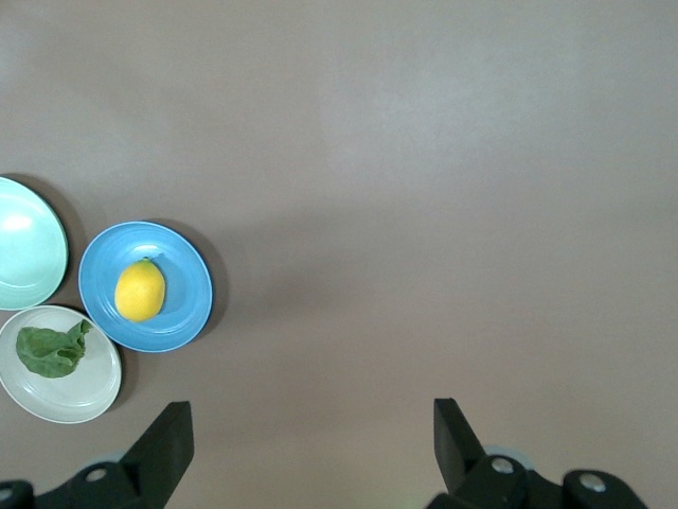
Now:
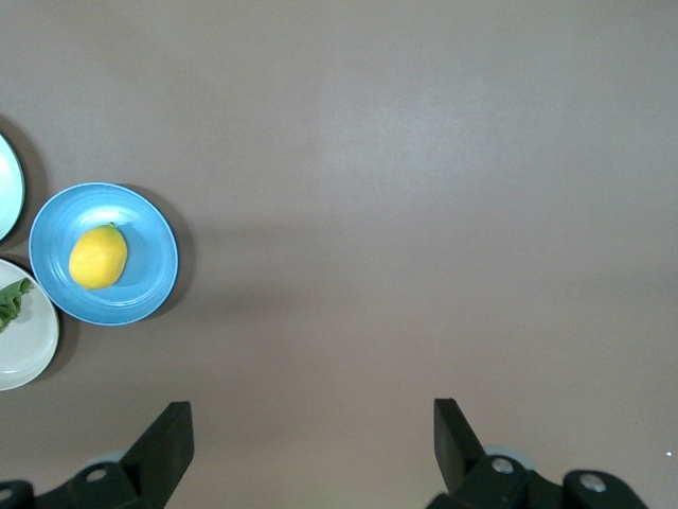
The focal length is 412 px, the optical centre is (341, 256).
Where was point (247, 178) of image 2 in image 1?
[261, 191]
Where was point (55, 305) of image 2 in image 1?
[112, 340]
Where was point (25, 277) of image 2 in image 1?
[83, 319]
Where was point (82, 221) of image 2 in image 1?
[120, 260]
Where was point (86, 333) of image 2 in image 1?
[144, 361]
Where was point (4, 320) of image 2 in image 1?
[74, 360]
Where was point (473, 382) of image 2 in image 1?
[525, 356]
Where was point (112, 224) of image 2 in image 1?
[146, 258]
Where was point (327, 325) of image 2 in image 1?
[365, 320]
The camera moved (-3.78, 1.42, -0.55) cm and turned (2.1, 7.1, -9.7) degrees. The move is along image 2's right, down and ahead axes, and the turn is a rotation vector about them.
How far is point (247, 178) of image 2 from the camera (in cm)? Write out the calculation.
Same point in image 1: (261, 191)
Lens distortion: small
With the camera's turn undone = (261, 191) rotated by (-2.1, -7.1, 9.7) degrees = (219, 187)
Shift in x = 219 − 247 = -28 px
Pixels from centre = 219 − 341 = -122 px
Depth = (focal length × move right − pixels from centre × move ahead) ÷ shift = (412 × (-3.78) − (-122) × (-0.55)) ÷ (-28) = (-1557.36 − 67.1) ÷ (-28) = -1624.46 ÷ (-28) = 58.0 cm
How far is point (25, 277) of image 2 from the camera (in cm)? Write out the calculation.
Same point in image 1: (83, 319)
Lens distortion: small
With the camera's turn undone = (83, 319) rotated by (-2.1, -7.1, 9.7) degrees = (-5, 288)
Shift in x = -5 − 25 = -30 px
Pixels from centre = -5 − 341 = -346 px
Depth = (focal length × move right − pixels from centre × move ahead) ÷ shift = (412 × (-3.78) − (-346) × (-0.55)) ÷ (-30) = (-1557.36 − 190.3) ÷ (-30) = -1747.66 ÷ (-30) = 58.3 cm
